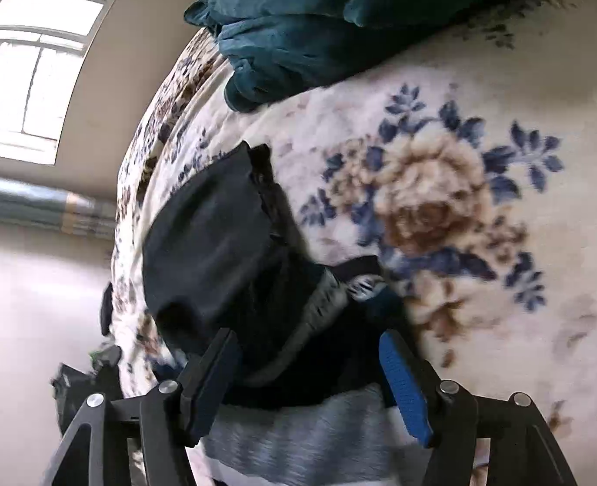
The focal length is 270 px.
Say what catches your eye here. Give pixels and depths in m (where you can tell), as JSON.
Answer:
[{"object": "dark crumpled garment", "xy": [275, 338]}, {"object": "black cloth", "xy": [210, 238], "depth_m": 0.352}]

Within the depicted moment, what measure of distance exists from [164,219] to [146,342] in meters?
0.329

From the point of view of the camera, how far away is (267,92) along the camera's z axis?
35.3 cm

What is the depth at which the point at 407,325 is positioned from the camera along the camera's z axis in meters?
0.199

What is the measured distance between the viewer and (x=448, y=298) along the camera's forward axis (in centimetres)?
18.2

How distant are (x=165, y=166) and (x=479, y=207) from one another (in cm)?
67.1

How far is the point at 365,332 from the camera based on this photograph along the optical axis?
0.201 metres

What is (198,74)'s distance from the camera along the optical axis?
57.5 centimetres

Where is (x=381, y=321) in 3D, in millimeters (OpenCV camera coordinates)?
(65, 60, 199)

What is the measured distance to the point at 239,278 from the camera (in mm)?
284

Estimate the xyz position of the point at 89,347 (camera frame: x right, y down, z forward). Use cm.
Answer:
(-159.5, 75.0, 147.5)

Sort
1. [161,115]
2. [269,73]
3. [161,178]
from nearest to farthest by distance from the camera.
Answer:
1. [269,73]
2. [161,178]
3. [161,115]

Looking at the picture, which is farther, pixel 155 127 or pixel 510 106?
pixel 155 127

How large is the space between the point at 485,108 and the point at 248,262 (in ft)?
0.902

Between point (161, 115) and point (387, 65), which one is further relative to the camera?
point (161, 115)

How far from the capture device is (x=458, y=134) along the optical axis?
0.620ft

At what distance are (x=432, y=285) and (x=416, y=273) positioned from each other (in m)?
0.017

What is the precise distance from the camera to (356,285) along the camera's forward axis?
0.213 metres
